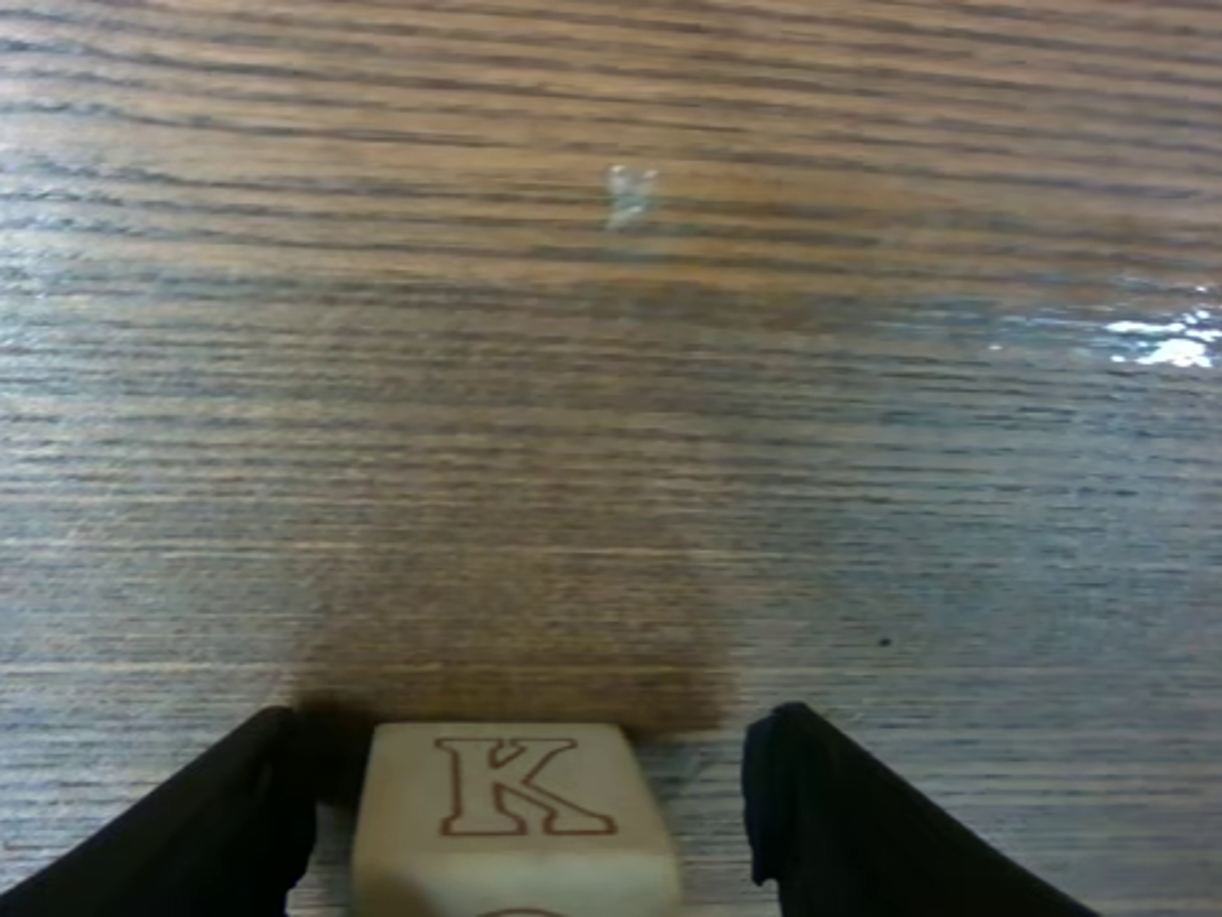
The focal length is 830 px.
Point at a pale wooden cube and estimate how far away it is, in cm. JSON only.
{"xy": [512, 829], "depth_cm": 7.8}
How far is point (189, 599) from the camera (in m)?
0.096
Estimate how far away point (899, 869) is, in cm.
6.3
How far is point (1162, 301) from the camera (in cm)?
10.3
